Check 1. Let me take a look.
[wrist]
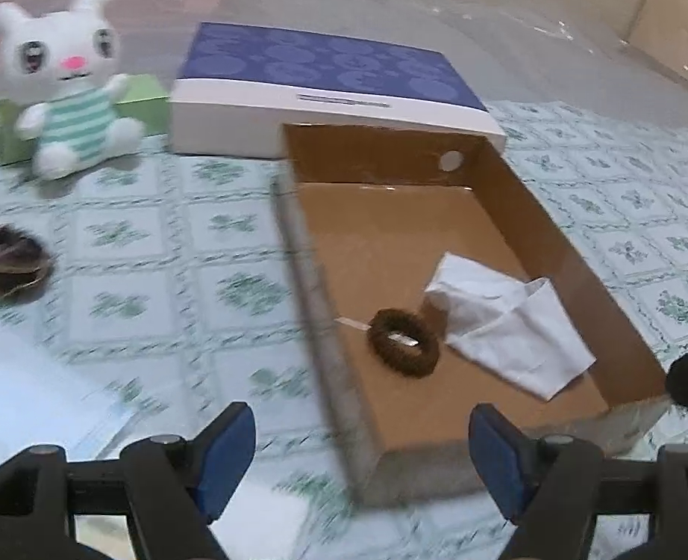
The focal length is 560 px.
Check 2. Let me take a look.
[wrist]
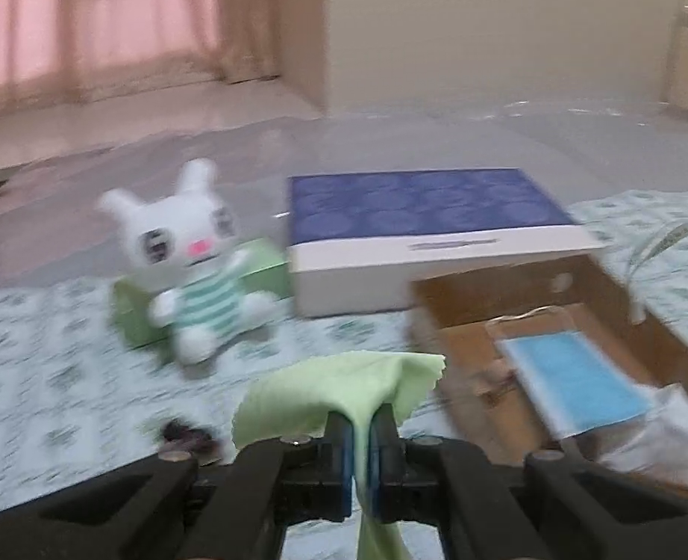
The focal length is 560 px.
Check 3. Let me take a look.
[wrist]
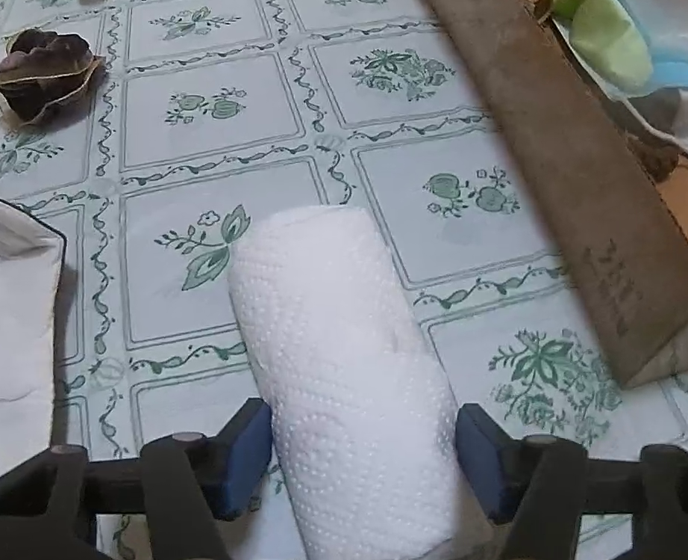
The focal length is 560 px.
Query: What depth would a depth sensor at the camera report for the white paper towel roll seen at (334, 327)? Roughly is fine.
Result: It's roughly 0.15 metres from the lens.
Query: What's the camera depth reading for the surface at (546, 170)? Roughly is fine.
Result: Maybe 0.21 metres.
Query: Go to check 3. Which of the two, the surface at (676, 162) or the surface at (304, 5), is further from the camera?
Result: It's the surface at (304, 5).
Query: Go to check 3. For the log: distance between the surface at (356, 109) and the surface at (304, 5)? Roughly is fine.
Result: roughly 0.11 metres
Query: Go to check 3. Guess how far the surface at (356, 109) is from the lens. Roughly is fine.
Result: 0.25 metres.
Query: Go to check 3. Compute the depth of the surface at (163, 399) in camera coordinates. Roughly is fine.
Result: Estimated at 0.17 metres.
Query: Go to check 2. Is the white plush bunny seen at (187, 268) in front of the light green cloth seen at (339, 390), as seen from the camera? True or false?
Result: false
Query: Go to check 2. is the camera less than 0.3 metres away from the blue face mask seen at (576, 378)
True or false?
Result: false
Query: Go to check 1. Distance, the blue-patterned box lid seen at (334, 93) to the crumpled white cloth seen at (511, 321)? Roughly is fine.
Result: Close to 0.32 metres.
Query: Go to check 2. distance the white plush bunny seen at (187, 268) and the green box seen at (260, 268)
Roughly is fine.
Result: It comes to 0.11 metres.
